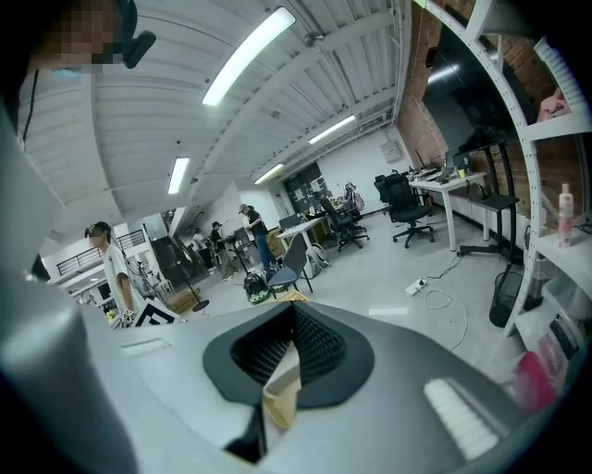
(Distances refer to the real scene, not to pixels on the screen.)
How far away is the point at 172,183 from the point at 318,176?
13.194ft

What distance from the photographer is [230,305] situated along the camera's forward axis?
6.944ft

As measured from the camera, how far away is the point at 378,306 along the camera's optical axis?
3.300 ft

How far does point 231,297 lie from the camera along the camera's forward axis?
2.386m

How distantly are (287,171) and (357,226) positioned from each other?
3.092 meters

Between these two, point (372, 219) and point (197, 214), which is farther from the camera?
point (197, 214)

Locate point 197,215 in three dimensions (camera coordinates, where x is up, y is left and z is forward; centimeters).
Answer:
(72.7, 373.8, 474.2)

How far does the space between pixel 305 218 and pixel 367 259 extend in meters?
1.604

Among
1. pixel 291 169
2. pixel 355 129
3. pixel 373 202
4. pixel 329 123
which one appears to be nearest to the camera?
pixel 329 123

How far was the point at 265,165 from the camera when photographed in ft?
12.953

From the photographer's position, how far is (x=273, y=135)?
269.8 cm

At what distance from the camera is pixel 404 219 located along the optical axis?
151.6 cm

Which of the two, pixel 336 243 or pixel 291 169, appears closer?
pixel 336 243

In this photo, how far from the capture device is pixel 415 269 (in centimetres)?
115.0

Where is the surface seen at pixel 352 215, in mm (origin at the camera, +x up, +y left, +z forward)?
(392, -1203, 2764)

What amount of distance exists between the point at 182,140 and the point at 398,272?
346.2cm

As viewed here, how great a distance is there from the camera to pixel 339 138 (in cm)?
358.6

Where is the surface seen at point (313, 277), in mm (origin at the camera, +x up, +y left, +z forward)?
(-635, -270, 2002)

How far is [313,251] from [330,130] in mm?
2603

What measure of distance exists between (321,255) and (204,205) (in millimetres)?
4607

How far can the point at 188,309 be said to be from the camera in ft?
7.975

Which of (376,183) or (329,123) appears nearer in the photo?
(329,123)

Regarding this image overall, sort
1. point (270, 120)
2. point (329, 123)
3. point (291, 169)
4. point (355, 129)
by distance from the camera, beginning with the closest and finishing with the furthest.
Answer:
point (270, 120), point (329, 123), point (355, 129), point (291, 169)
